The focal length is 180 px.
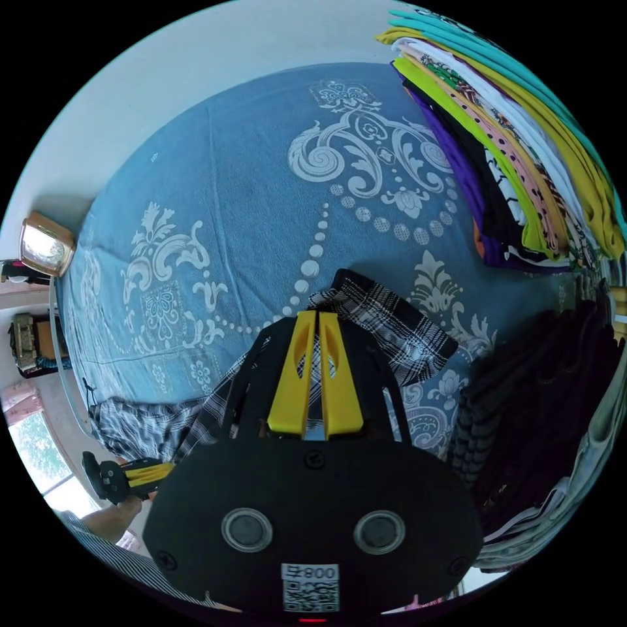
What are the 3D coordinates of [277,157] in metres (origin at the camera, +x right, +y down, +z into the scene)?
(-0.040, -0.182, 0.157)

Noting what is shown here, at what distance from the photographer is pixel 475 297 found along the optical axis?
14.6 centimetres

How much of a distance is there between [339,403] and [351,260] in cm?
13.1

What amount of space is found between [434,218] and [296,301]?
0.16 m

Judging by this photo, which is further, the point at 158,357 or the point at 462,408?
the point at 158,357

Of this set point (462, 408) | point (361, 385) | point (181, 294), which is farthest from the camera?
point (181, 294)

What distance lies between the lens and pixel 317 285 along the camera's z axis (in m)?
0.17

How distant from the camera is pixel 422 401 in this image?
164 mm

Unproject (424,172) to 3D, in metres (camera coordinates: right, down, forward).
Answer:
(0.121, -0.160, 0.140)

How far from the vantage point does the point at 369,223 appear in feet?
0.51

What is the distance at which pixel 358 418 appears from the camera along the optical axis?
0.200 feet

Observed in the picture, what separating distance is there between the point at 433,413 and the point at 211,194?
1.191ft

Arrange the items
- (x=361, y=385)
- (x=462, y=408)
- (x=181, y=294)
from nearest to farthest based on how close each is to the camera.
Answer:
(x=361, y=385)
(x=462, y=408)
(x=181, y=294)

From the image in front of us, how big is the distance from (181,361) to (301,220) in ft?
0.74

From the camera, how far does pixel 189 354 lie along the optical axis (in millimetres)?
198

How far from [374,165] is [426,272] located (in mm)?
125

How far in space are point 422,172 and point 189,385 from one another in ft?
1.26

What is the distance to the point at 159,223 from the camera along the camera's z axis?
18.5 centimetres

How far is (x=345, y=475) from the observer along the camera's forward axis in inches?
1.58

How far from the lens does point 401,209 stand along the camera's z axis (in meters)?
0.15

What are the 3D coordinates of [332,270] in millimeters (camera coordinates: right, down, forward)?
(18, -45, 165)

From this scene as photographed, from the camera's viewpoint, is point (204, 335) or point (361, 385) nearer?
point (361, 385)
